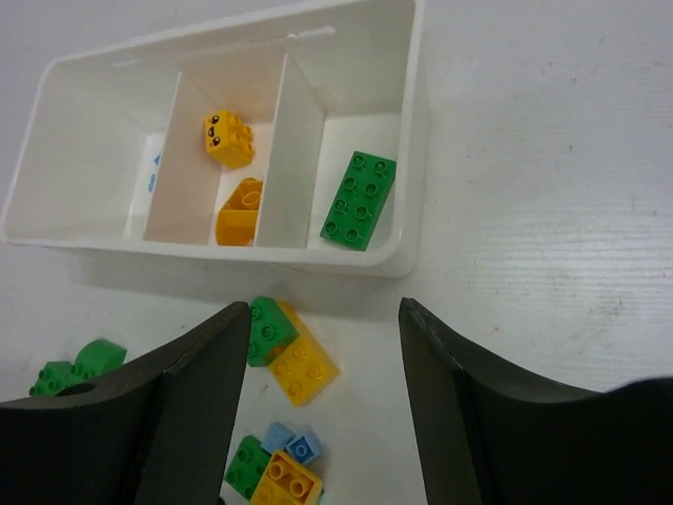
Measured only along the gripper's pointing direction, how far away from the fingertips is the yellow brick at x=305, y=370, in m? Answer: 0.028 m
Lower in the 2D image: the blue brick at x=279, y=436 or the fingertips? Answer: The blue brick at x=279, y=436
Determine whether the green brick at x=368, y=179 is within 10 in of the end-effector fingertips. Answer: Yes
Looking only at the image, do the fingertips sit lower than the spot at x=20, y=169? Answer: Yes
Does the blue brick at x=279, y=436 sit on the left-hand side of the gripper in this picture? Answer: Yes
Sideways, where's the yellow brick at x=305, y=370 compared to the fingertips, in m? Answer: Left by 0.015 m
